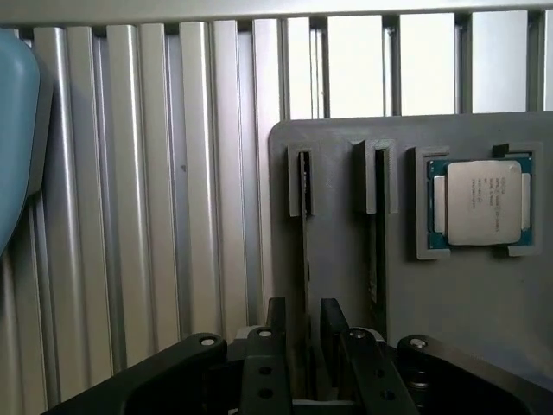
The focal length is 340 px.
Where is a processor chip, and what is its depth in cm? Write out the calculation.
Pixel: (485, 188)
Edge pixels: (483, 160), (483, 245)
Apparent size = 245 - 160 = 85 px
Real size ≈ 4.2 cm
Depth = focal length × real size / apparent size = 340 × 4.2 / 85 = 16.8 cm
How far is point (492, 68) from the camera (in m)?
0.186
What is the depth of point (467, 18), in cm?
18.7
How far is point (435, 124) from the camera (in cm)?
18.1
